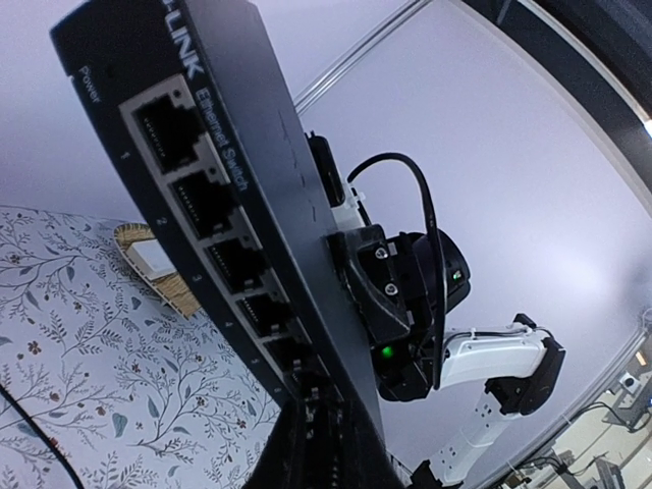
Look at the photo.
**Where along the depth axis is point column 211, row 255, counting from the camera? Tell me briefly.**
Maybe 0.069 m.

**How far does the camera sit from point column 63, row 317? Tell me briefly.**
Approximately 0.341 m.

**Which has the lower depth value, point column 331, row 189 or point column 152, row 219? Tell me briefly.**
Point column 152, row 219 is in front.

